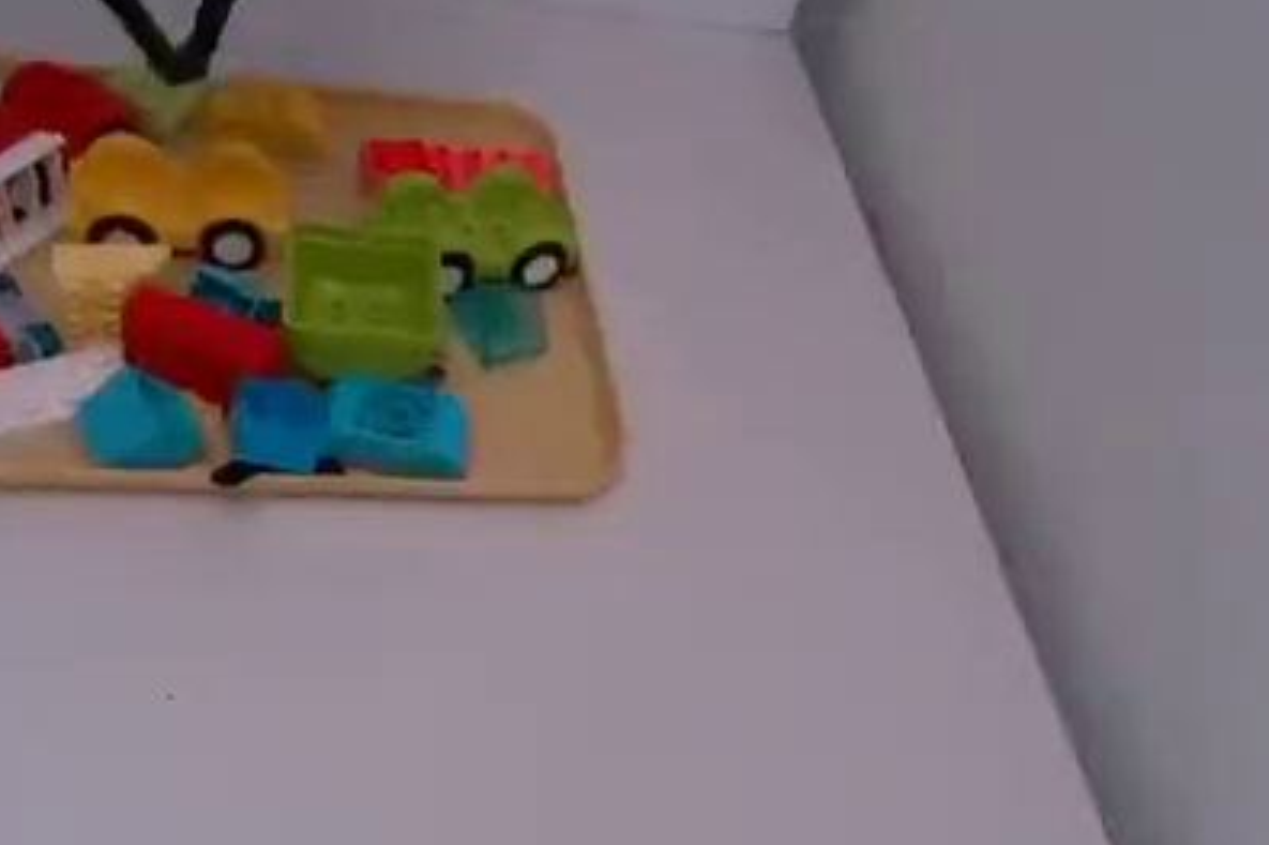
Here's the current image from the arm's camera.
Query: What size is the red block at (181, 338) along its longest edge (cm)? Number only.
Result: 6.6
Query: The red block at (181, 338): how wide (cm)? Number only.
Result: 3.5
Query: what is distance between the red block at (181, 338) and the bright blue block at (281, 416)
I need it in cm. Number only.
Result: 5.4
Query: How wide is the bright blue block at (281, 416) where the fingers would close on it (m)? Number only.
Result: 0.037
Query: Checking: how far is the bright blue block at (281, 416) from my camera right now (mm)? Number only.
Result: 487
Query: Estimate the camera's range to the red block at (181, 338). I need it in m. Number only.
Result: 0.500
